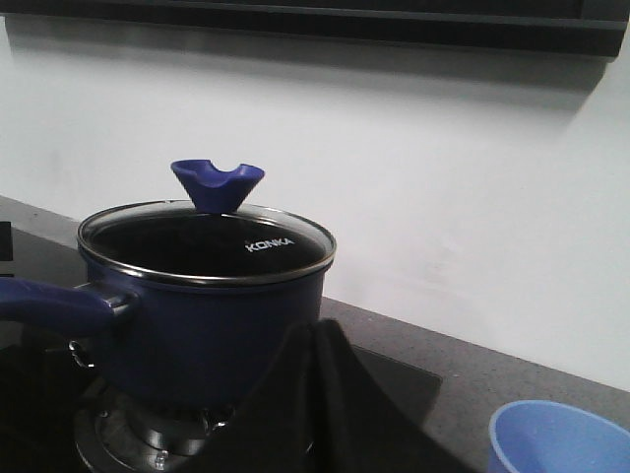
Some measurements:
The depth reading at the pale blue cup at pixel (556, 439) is 10.3 inches.
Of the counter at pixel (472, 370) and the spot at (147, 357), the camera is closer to the spot at (147, 357).
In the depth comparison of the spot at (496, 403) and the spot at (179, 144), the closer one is the spot at (496, 403).
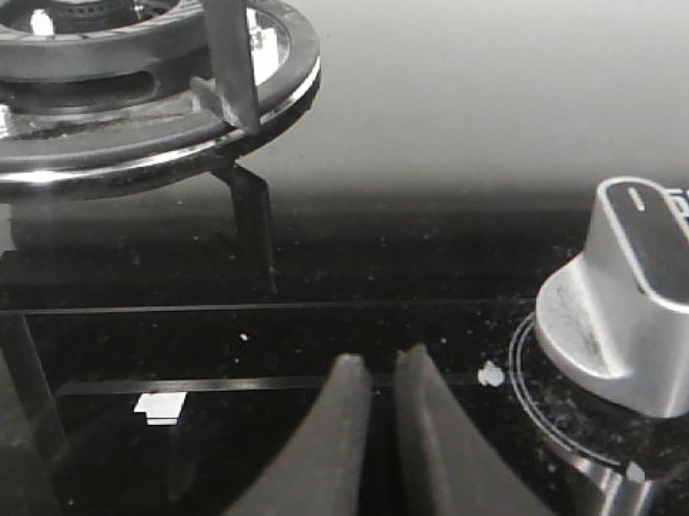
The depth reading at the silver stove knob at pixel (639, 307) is 5.1 inches.
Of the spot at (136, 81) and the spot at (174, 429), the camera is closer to the spot at (174, 429).
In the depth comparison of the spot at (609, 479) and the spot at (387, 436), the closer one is the spot at (387, 436).
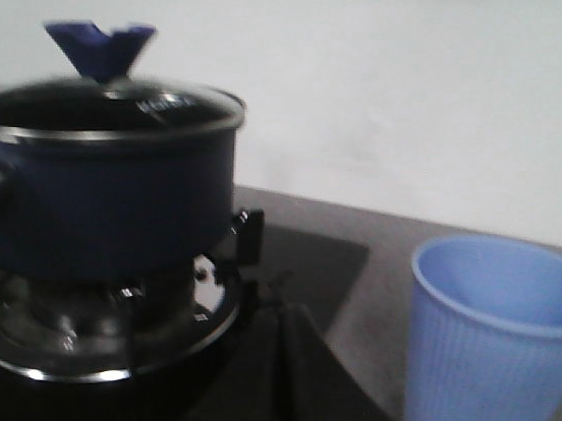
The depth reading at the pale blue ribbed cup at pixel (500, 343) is 7.7 inches.
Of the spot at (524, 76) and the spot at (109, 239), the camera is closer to the spot at (109, 239).
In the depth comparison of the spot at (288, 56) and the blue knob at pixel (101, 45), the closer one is the blue knob at pixel (101, 45).
